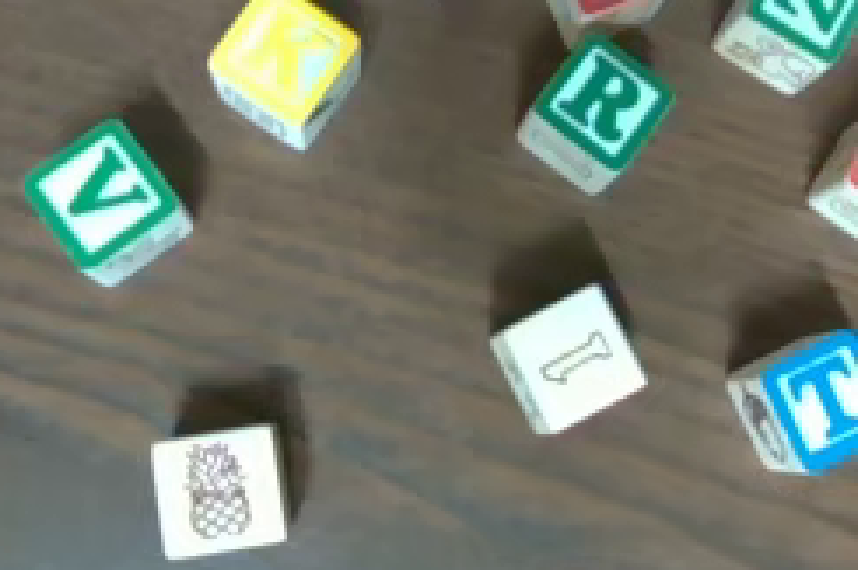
Quick check: width of the pineapple cube seen at (215, 491)? No need to be exact. Say it as you would aloud.
thirty-two millimetres
what is distance of the pineapple cube seen at (215, 491) to the camera
No need to be exact. Say it as you would aloud.
two hundred eighty-six millimetres
